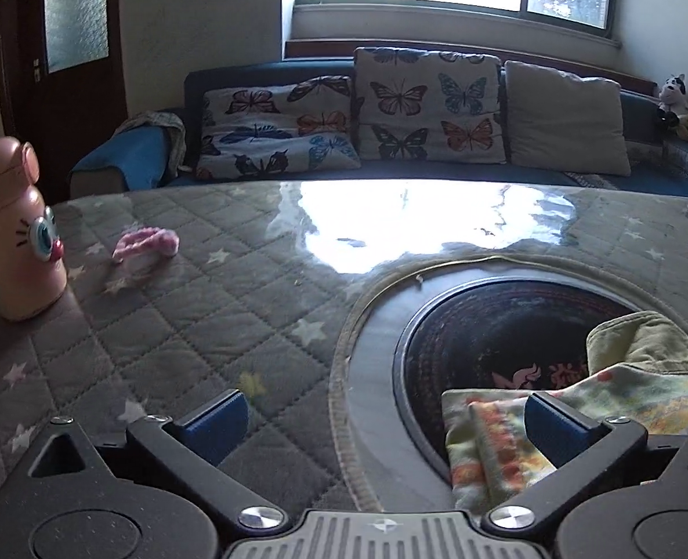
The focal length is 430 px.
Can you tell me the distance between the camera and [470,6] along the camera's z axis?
85.66 inches

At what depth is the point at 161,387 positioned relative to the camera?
253 millimetres

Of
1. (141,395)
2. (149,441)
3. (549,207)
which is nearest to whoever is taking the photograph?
(149,441)

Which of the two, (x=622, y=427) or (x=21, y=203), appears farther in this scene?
(x=21, y=203)

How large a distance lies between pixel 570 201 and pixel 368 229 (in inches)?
11.22

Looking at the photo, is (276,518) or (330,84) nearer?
(276,518)

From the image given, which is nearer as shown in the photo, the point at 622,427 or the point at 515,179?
the point at 622,427

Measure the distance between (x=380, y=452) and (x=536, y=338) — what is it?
149 mm

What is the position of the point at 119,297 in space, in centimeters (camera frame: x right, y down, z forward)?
(-19.3, 1.4, 33.4)

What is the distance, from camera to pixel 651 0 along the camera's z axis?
1686 mm

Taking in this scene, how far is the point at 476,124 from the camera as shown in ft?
5.291

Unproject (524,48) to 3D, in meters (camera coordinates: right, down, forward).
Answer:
(1.071, -1.441, 2.211)

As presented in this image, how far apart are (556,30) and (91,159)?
8.603 ft

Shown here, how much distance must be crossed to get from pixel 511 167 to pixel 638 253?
1.361m

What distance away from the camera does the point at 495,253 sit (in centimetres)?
38.8

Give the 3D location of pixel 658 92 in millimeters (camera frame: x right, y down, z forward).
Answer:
(1774, -1110, 1821)

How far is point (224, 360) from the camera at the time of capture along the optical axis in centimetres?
27.5

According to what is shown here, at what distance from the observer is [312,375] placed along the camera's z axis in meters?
0.265

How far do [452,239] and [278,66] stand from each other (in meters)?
1.549

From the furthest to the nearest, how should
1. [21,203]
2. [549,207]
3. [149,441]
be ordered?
1. [549,207]
2. [21,203]
3. [149,441]

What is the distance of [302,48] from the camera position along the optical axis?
186.2 cm

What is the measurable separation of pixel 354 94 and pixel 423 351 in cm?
157.3

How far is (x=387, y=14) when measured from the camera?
6.990 feet
